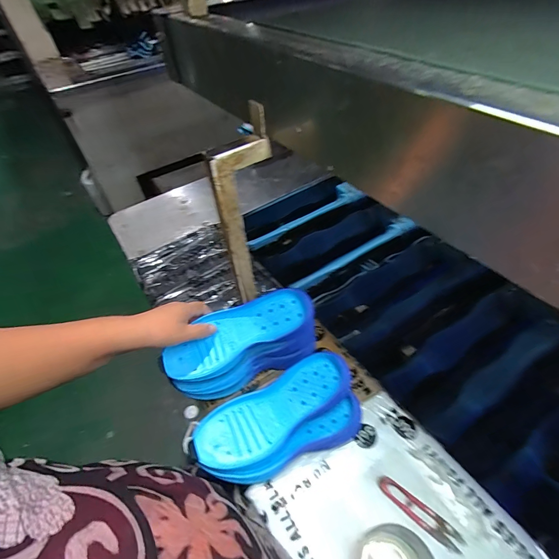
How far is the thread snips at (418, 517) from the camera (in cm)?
39.0
